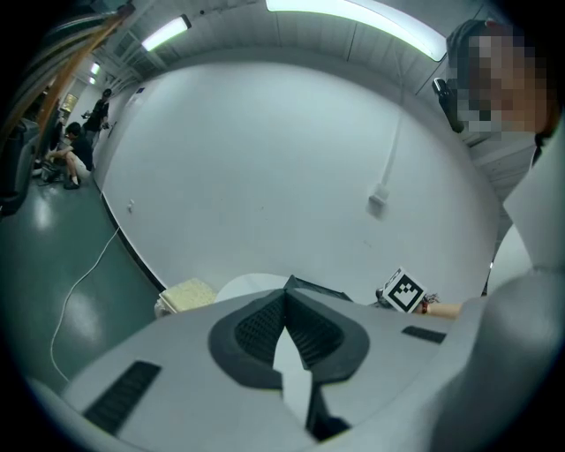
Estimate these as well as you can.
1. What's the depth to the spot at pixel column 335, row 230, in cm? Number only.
66.2
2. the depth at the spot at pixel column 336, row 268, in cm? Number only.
65.5
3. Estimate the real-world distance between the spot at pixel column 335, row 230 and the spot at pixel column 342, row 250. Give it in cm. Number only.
11.1
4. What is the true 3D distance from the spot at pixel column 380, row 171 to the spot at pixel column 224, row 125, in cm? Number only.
103.1
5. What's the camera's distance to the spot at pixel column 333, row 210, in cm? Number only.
66.5
